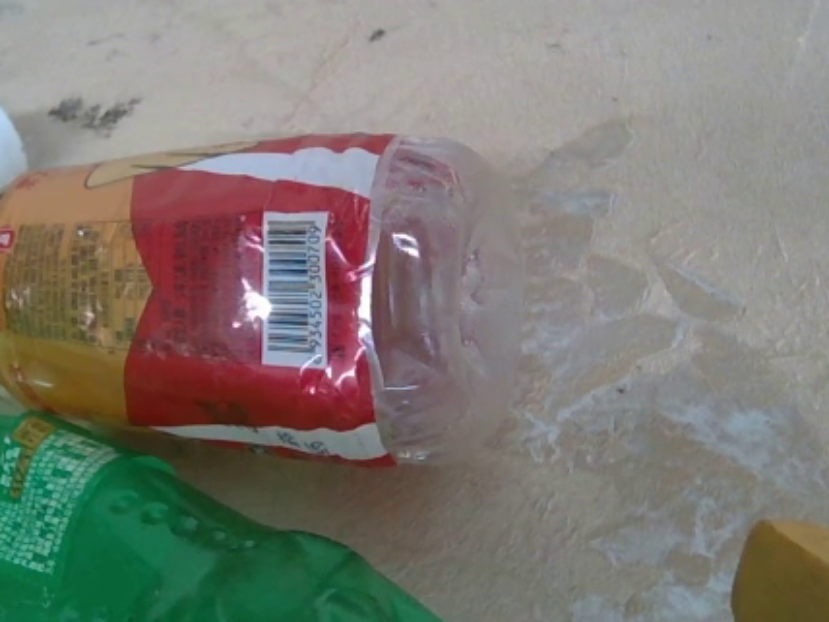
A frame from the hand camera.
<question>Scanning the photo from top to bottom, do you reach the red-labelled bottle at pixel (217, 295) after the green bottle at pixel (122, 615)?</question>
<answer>no</answer>
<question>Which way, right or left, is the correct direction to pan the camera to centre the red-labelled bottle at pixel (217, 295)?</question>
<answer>left</answer>
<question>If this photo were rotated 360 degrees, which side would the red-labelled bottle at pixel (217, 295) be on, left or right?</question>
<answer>left</answer>
